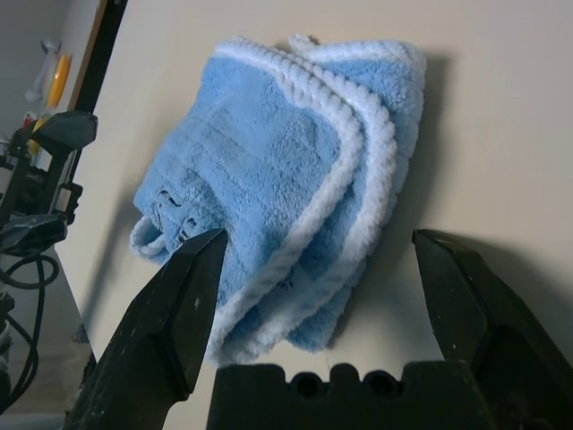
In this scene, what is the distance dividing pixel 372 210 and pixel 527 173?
0.04 m

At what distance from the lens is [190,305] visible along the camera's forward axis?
9.1 centimetres

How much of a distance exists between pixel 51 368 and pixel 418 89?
7.486ft

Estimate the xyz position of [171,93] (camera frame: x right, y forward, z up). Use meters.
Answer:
(-0.105, 0.337, 0.116)

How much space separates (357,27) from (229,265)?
0.12 meters

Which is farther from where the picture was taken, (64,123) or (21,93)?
(21,93)

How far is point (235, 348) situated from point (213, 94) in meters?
0.13

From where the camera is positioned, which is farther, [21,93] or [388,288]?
[21,93]

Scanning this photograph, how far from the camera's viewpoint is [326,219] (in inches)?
4.62

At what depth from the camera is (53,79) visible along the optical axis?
1.00 meters

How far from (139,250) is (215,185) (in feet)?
0.25

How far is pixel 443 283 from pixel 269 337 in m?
0.06

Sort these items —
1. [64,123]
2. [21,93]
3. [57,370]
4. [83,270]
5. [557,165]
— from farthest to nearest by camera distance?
[57,370], [21,93], [83,270], [64,123], [557,165]

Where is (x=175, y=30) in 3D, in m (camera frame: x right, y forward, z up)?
(-0.113, 0.376, 0.198)

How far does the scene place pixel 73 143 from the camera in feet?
0.84

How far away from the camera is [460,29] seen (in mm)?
122

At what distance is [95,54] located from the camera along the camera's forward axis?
81.4 centimetres

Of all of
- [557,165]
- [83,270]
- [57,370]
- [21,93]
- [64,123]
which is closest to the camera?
[557,165]

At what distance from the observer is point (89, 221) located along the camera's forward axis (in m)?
0.47

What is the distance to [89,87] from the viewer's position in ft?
2.73

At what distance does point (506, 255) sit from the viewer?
0.316ft

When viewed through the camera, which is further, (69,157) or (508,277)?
(69,157)

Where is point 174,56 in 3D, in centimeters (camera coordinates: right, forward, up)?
(-10.9, 35.6, 16.0)
